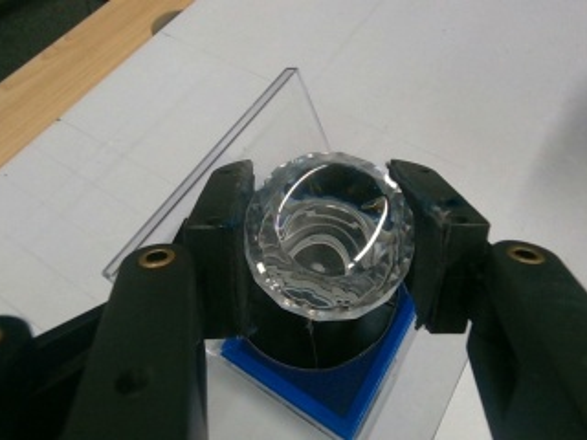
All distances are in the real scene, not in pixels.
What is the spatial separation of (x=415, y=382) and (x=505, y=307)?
0.172m

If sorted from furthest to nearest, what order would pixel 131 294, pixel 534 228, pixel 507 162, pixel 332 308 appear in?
pixel 507 162 → pixel 534 228 → pixel 332 308 → pixel 131 294

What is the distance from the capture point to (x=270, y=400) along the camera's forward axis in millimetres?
217

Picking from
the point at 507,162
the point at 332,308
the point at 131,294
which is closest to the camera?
the point at 131,294

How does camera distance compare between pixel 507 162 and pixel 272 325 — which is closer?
pixel 272 325

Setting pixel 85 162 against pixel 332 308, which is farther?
pixel 85 162

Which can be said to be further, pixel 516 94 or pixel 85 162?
pixel 516 94

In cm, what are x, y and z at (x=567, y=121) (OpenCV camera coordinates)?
(21.2, -7.6, 30.1)

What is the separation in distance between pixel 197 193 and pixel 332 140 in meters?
0.151

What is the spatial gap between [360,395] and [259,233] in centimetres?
14.6

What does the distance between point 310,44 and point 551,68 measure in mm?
203

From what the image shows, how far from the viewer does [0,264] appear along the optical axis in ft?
0.844

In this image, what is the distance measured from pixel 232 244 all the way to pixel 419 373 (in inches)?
7.16

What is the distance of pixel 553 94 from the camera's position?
1.031 feet

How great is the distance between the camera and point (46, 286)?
0.819 ft

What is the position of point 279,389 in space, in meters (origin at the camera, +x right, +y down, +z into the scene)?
(-0.007, 0.088, 0.206)

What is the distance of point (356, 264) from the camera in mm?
93

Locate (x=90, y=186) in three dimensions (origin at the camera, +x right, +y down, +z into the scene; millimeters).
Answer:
(-144, -24, 284)

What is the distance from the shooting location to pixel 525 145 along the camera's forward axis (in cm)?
29.2

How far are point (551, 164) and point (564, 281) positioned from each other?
0.262 m

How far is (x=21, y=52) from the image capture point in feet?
4.673

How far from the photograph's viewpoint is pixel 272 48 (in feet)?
1.131

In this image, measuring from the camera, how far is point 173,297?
0.066 m
